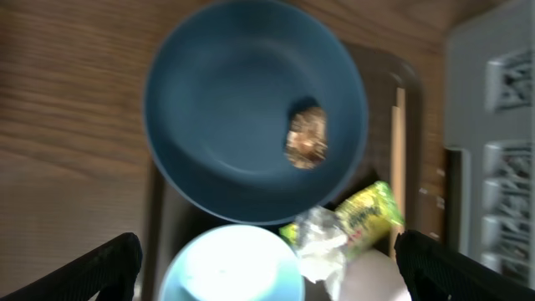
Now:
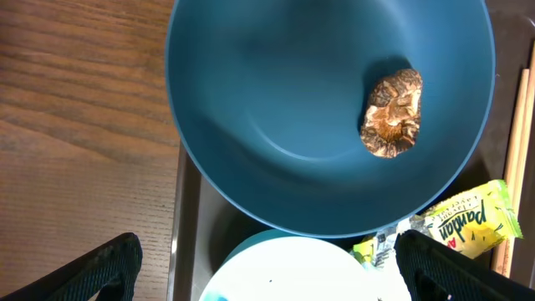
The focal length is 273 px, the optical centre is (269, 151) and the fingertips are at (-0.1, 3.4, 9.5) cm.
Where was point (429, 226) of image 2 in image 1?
[341, 220]
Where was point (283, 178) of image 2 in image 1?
[231, 187]
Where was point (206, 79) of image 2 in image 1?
[172, 114]
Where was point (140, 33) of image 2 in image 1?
[118, 80]
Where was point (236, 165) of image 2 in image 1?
[194, 177]
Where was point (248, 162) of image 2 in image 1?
[204, 175]
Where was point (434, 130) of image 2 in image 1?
[335, 149]
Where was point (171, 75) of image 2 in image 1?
[147, 111]
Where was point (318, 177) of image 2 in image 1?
[256, 184]
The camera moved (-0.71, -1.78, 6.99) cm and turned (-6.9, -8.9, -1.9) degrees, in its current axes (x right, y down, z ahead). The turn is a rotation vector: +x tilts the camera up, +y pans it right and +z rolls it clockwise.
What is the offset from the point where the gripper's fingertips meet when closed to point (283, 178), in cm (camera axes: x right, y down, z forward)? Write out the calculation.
Same point in image 1: (231, 187)
Lens distortion: small
Corrected for the turn = (231, 187) rotated by (6.9, 8.9, 1.9) degrees = (273, 153)
Disparity in y = 153 - 178 = -25 px
Pixels from centre = 153 - 151 = 2 px
Depth = (focal length × move down - pixels from centre × move ahead) / disparity = (273 × (-1.78) - 2 × 6.99) / (-25) = (-485.94 - 13.98) / (-25) = -499.92 / (-25) = 20.0 cm
Right of the camera = (x - centre x) × depth / focal length = (283 - 269) × 20.0 / 273 = 1.0 cm
Down from the camera = (y - centre y) × depth / focal length = (178 - 151) × 20.0 / 273 = 2.0 cm
From the fingertips = (right, down, depth) - fingertips = (1.0, 2.0, 20.0) - (-0.1, 3.4, 9.5) = (1.1, -1.4, 10.5) cm
Between the fingers? no
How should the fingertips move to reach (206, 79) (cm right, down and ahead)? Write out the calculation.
Same point in image 1: (172, 114)
Lens distortion: small, but the parallax is too slight for a reliable depth
Depth ≈ 17.7 cm
Right of the camera = (x - centre x) × depth / focal length = (206 - 269) × 17.7 / 273 = -4.1 cm
Down from the camera = (y - centre y) × depth / focal length = (79 - 151) × 17.7 / 273 = -4.7 cm
From the fingertips = (right, down, depth) - fingertips = (-4.1, -4.7, 17.7) - (-0.1, 3.4, 9.5) = (-4.0, -8.1, 8.2) cm
Between the fingers? no
